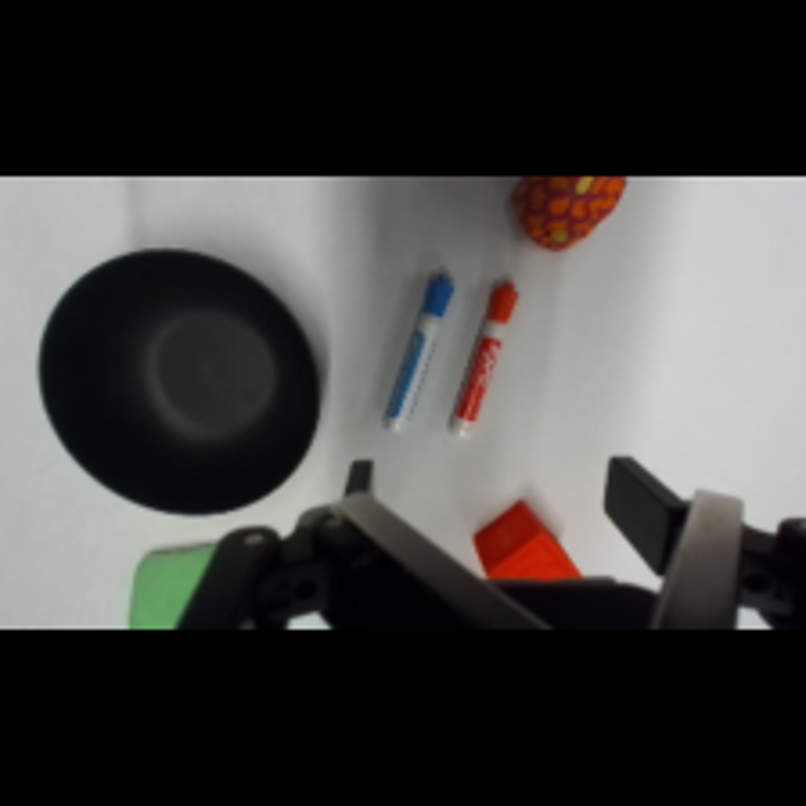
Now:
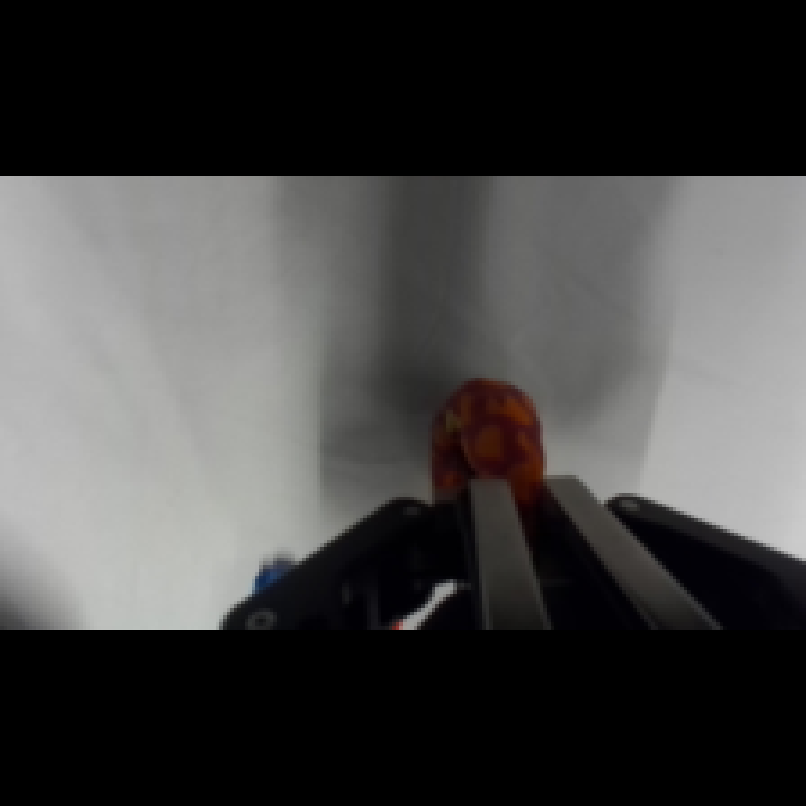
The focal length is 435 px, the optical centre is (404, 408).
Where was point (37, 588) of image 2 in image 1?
[304, 287]
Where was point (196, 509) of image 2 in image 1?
[394, 237]
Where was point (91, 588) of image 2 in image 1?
[333, 288]
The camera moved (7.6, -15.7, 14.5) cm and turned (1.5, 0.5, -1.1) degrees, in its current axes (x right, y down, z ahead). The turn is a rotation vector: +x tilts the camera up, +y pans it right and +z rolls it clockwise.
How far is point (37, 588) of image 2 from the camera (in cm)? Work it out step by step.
In image 1: (304, 287)
Lens distortion: small
Corrected for the turn = (304, 287) rotated by (-1.5, -0.5, 1.1) degrees = (303, 297)
Parallax in y = 297 − 588 = -291 px
Pixels from centre = 297 − 408 = -111 px
Depth = (focal length × move down − pixels from centre × move ahead) ÷ parallax = (435 × (-15.7) − (-111) × 14.5) ÷ (-291) = (-6829.5 − (-1609.5)) ÷ (-291) = -5220 ÷ (-291) = 17.9 cm
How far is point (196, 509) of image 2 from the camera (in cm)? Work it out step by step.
In image 1: (394, 237)
Lens distortion: small
Corrected for the turn = (394, 237) rotated by (-1.5, -0.5, 1.1) degrees = (393, 250)
Parallax in y = 250 − 509 = -259 px
Pixels from centre = 250 − 408 = -158 px
Depth = (focal length × move down − pixels from centre × move ahead) ÷ parallax = (435 × (-15.7) − (-158) × 14.5) ÷ (-259) = (-6829.5 − (-2291)) ÷ (-259) = -4538.5 ÷ (-259) = 17.5 cm
